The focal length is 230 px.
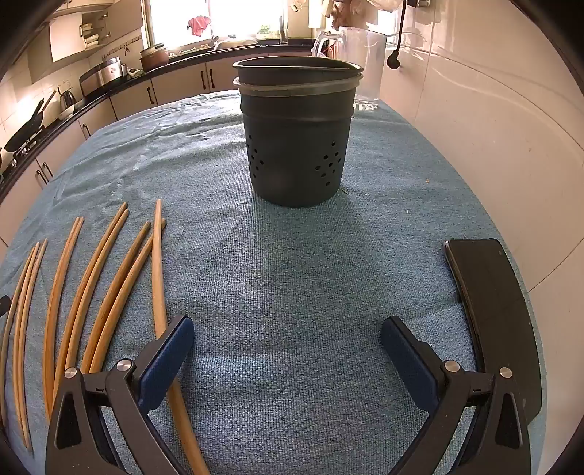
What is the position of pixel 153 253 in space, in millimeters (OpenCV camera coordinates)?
(-84, 0, 122)

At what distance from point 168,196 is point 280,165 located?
97 millimetres

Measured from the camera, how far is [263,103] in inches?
3.80

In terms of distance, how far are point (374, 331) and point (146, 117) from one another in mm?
484

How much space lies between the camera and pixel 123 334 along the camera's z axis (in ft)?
0.311

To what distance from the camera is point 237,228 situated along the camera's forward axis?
0.138 metres

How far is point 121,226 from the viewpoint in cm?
14.2

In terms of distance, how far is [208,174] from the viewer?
6.89 inches

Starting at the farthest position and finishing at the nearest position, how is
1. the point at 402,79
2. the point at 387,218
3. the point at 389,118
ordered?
the point at 402,79 → the point at 389,118 → the point at 387,218

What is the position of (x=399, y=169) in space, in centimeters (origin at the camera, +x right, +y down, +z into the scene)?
(10.4, -7.8, 18.0)

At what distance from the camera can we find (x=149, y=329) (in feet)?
0.322

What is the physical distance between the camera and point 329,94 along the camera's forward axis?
0.095 metres

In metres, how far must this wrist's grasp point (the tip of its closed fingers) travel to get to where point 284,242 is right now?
0.043

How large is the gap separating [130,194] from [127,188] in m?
0.014

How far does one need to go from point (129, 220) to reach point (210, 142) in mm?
121

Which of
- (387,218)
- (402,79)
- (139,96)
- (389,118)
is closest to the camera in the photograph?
(387,218)

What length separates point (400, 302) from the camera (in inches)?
4.22

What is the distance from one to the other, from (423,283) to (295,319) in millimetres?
77

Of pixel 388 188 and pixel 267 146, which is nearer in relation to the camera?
pixel 267 146

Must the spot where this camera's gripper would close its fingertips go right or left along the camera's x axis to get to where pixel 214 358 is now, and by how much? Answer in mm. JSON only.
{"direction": "left", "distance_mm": 35}

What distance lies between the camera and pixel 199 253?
127 mm

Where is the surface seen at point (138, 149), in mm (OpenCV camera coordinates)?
(-195, -134, 221)

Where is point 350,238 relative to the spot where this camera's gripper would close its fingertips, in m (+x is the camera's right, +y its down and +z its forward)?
(0.037, -0.045, 0.003)

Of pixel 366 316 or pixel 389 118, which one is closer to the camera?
pixel 366 316

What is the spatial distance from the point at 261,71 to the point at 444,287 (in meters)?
0.155

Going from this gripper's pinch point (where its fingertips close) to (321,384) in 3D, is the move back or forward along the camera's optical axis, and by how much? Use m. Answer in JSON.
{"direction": "back", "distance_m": 0.044}

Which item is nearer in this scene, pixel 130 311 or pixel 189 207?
pixel 130 311
